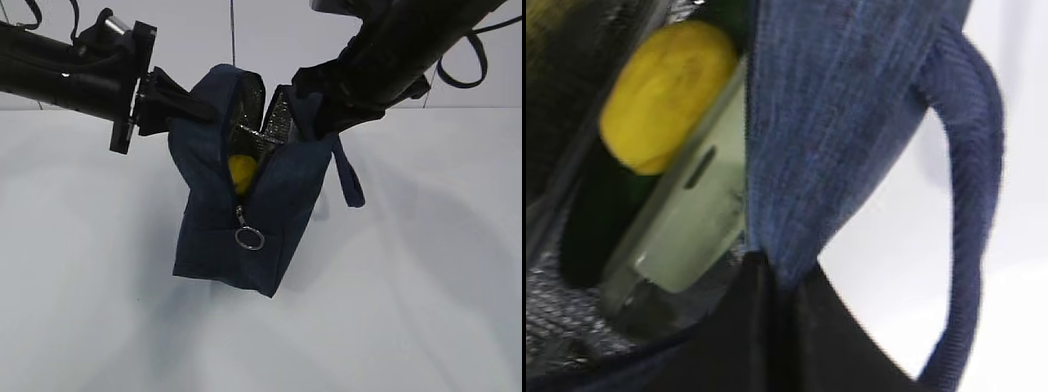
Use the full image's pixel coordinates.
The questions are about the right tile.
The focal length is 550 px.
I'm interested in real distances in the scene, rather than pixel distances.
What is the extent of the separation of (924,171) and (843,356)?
0.805 feet

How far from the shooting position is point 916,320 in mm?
312

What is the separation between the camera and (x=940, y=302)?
310mm

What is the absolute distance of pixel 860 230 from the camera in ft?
1.051

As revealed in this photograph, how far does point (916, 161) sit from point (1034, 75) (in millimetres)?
77

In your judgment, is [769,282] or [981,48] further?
[981,48]

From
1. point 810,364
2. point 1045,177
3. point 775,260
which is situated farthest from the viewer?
point 1045,177

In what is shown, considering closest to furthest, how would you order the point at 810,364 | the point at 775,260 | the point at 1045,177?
the point at 810,364 < the point at 775,260 < the point at 1045,177

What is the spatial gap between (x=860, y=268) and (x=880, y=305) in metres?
0.023

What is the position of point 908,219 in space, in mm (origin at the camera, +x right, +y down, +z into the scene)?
(68, 13, 314)

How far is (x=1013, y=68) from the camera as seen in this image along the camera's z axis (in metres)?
0.302

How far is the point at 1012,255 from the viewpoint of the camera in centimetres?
30.2

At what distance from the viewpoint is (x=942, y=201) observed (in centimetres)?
30.9

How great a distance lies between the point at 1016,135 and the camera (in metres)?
0.301

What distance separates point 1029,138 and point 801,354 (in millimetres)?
257

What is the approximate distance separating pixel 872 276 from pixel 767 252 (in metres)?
0.214

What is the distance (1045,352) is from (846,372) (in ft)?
0.861

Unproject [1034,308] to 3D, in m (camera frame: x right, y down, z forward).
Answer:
(0.131, 0.059, 0.299)

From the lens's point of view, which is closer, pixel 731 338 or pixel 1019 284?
pixel 731 338

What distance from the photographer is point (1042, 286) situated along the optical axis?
298mm

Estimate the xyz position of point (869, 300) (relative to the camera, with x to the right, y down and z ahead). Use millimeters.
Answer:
(47, 59, 319)

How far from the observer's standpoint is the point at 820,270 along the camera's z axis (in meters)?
0.108

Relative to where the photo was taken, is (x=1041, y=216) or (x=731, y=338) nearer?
(x=731, y=338)
